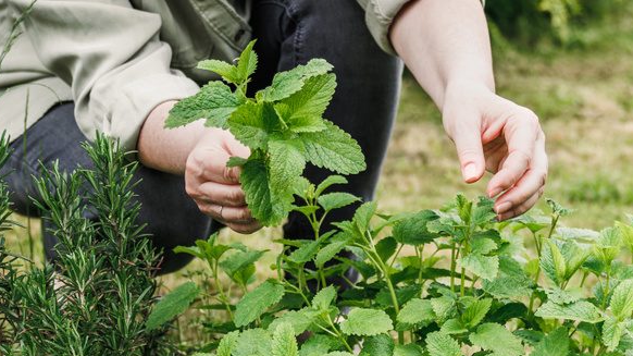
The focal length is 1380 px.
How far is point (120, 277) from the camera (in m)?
1.367
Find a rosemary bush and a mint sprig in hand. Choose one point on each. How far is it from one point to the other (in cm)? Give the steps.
Rosemary bush: at (26, 305), depth ≈ 133.7 cm
Mint sprig in hand: at (272, 130), depth ≈ 131.0 cm
Offset in the image plane ≈ 29.4 cm
Depth offset = 133.7 − 131.0 = 2.7 cm
Distance = √(offset in the image plane² + depth offset²) = √(29.4² + 2.7²) = 29.5 cm
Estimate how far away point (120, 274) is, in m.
1.372
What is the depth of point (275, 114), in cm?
130.6
